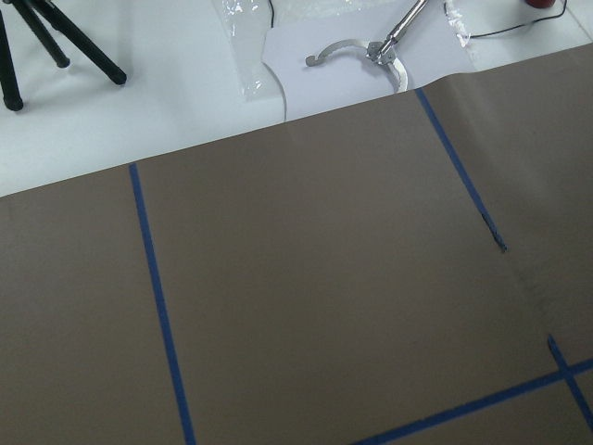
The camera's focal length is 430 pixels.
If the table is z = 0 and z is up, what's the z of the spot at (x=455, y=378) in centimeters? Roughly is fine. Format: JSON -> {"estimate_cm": 0}
